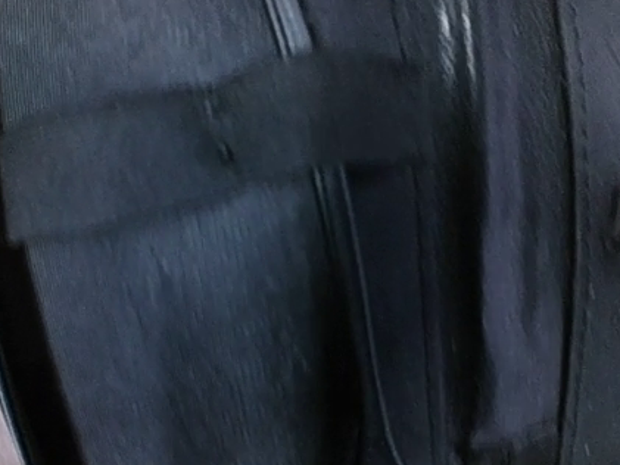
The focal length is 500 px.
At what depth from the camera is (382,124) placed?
81 millimetres

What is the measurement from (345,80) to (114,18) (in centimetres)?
4.0

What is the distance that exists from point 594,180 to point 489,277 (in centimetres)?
3.2

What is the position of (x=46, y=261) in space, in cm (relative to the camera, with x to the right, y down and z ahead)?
(-4.5, 0.4, 7.8)

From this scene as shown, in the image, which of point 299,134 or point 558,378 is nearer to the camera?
point 299,134

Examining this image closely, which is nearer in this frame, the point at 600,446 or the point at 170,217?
the point at 170,217

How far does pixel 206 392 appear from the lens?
3.45 inches

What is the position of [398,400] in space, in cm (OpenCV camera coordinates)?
(1.7, 3.3, 9.4)

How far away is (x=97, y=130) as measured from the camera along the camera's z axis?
7.4 centimetres

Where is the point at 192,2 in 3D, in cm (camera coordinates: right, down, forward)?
(-2.0, -3.8, 7.6)

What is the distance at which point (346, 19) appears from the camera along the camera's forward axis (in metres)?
0.080

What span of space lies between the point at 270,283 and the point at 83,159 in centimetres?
3.8

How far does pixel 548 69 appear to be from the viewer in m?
0.089

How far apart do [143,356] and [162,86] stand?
0.154 ft

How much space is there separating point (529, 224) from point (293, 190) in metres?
0.048

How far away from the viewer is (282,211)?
0.085 m

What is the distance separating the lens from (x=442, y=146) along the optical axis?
88 millimetres

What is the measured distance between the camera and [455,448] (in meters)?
0.098

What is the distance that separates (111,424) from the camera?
0.085 meters

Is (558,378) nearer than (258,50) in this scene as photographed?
No

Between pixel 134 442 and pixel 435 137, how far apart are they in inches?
3.17
